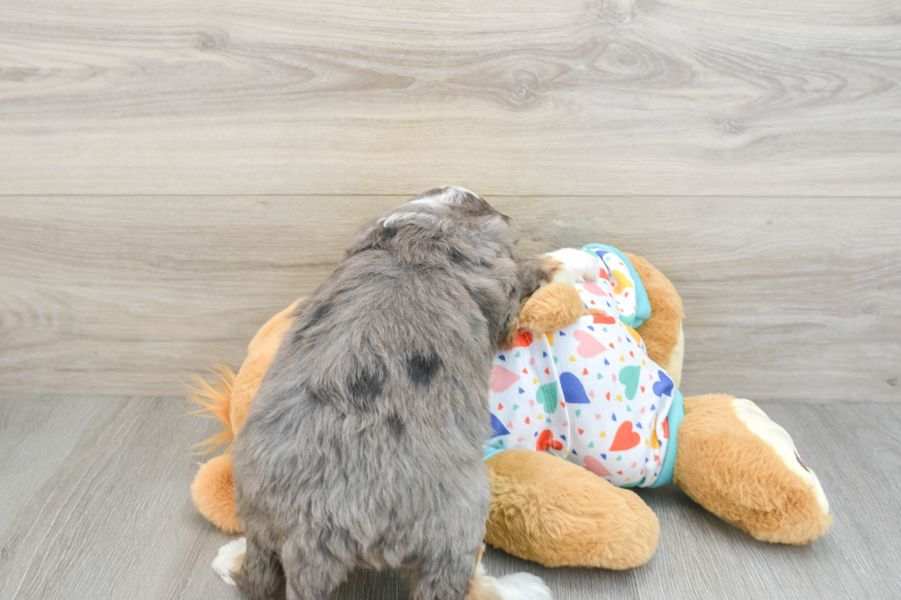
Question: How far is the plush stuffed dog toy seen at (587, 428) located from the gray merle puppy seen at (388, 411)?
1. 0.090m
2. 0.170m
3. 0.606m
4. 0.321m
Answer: 2

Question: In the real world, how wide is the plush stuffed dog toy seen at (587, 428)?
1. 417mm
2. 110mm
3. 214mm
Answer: 3

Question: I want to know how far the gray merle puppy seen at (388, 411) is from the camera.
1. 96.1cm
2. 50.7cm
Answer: 2

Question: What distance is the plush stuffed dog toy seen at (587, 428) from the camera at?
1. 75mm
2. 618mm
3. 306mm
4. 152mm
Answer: 2

